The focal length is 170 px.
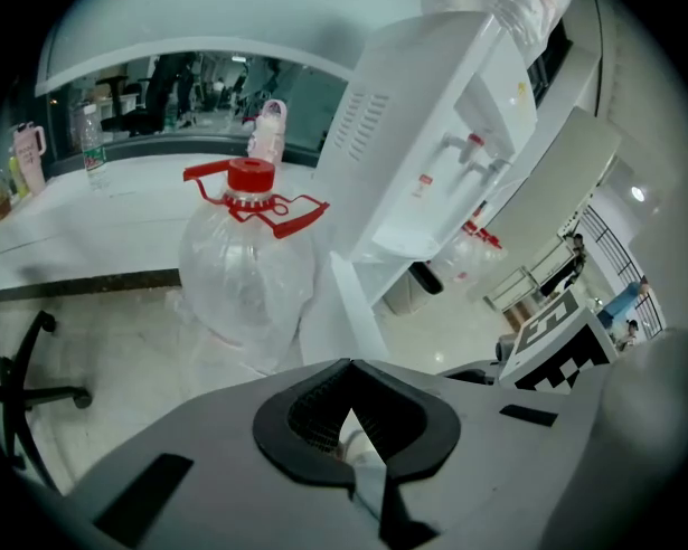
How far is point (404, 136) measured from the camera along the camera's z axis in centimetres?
17.4

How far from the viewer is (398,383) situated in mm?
72

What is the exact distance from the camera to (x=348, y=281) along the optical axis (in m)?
0.283

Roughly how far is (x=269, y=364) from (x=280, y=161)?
62.7cm

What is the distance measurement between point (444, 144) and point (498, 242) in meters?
1.254

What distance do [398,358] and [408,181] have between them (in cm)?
69.8

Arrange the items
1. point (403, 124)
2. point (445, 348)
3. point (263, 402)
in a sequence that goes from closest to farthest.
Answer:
point (263, 402)
point (403, 124)
point (445, 348)

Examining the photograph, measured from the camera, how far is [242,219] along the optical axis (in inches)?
7.35

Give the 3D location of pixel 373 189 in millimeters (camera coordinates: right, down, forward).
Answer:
(43, -128, 235)

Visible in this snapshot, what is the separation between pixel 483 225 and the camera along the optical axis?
1074mm

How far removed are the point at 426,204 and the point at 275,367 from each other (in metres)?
0.615

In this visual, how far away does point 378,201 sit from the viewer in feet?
0.750

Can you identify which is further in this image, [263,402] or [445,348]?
[445,348]

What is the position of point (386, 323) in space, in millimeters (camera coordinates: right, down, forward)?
(200, 229, 766)

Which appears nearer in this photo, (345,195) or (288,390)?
(288,390)

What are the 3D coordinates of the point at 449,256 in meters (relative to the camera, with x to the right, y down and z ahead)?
(0.541, -0.097, 0.789)

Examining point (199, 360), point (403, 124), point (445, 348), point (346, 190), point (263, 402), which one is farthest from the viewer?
point (445, 348)

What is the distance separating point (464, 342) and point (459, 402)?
1145mm

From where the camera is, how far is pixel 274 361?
494mm

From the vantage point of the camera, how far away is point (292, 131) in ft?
2.056

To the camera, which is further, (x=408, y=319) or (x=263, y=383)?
(x=408, y=319)

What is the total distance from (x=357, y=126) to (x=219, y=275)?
328 millimetres

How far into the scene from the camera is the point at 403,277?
741 millimetres
